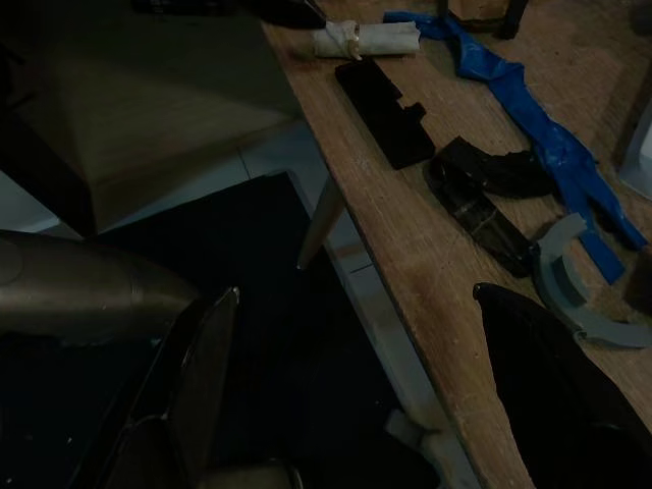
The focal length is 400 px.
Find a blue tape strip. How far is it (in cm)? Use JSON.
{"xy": [564, 157], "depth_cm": 24.7}
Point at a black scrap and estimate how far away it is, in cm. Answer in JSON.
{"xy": [401, 138], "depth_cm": 25.8}
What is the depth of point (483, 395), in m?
0.194
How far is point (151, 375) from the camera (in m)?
0.071
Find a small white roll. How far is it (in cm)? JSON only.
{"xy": [344, 40], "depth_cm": 27.8}
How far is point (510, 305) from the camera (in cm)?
9.2
